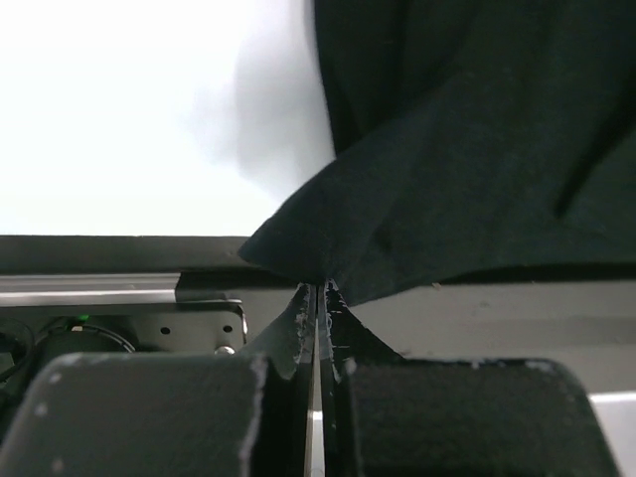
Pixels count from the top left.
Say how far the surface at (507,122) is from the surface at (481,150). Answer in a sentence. From the surface at (507,122) to the surface at (481,150) it is 2.0 centimetres.
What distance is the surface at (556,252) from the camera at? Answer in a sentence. The distance from the camera to the surface at (556,252) is 26.0 centimetres.
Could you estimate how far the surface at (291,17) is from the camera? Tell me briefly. The scene depth at the surface at (291,17) is 18.5 centimetres.
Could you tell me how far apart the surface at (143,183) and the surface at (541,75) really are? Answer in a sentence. The segment joining the surface at (143,183) and the surface at (541,75) has a length of 22.3 centimetres.
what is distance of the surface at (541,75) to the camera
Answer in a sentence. From where the picture was taken, the surface at (541,75) is about 20.0 centimetres away.
